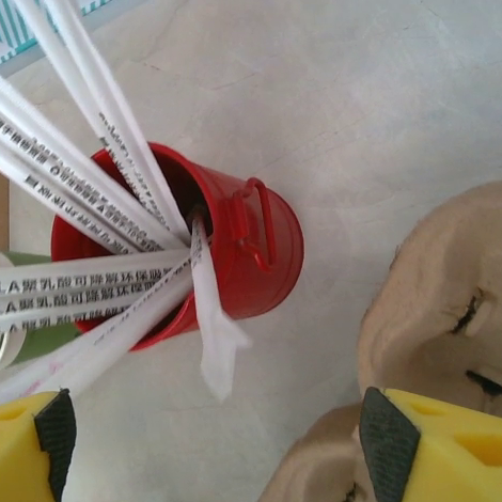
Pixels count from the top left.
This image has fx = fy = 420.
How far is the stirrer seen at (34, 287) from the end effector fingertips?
13.0 centimetres.
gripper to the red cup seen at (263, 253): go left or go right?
Right.
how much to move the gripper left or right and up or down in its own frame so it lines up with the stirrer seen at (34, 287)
8.2 centimetres to the left, then 2.7 centimetres down.
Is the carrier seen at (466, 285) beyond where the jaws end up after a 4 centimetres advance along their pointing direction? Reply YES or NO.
YES.
